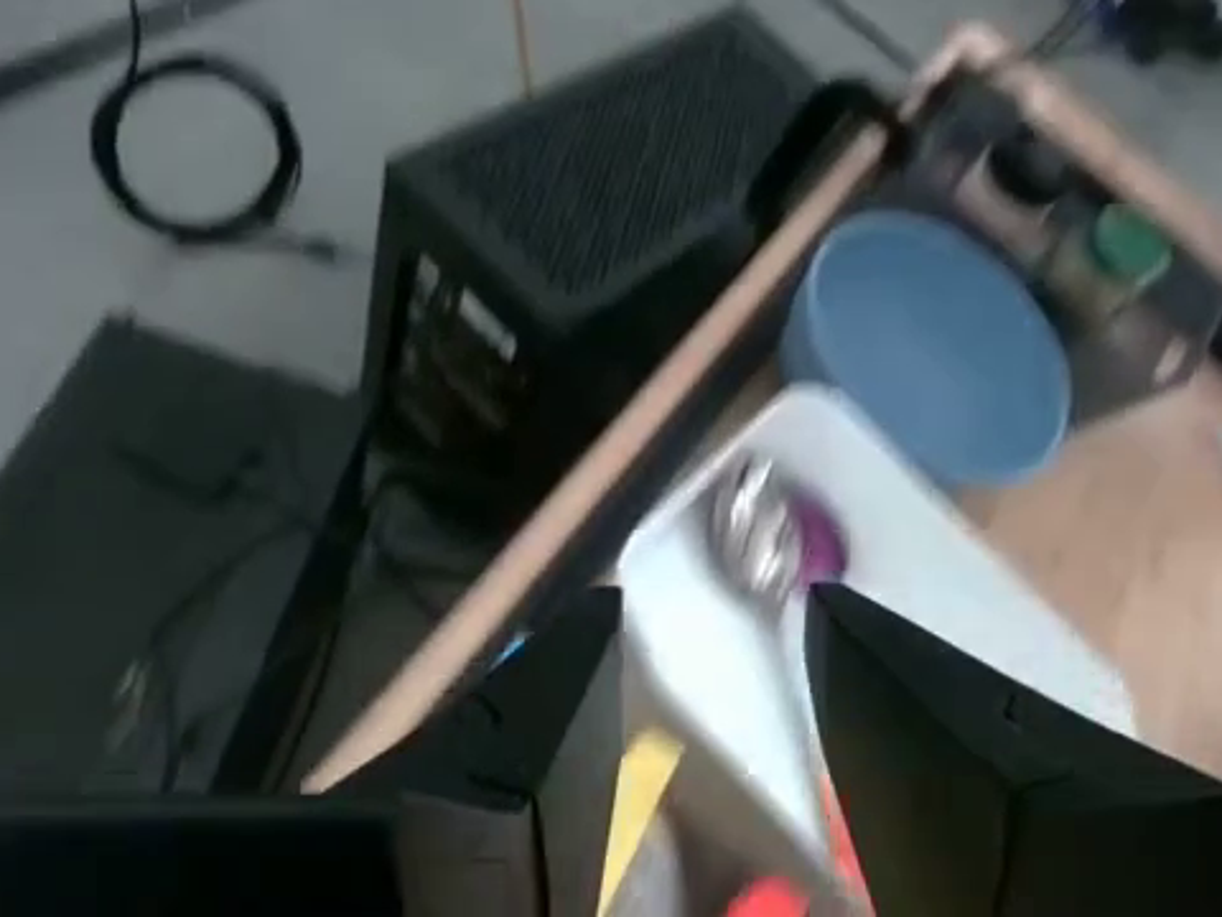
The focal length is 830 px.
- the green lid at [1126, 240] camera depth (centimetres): 42.4
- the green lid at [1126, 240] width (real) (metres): 0.041
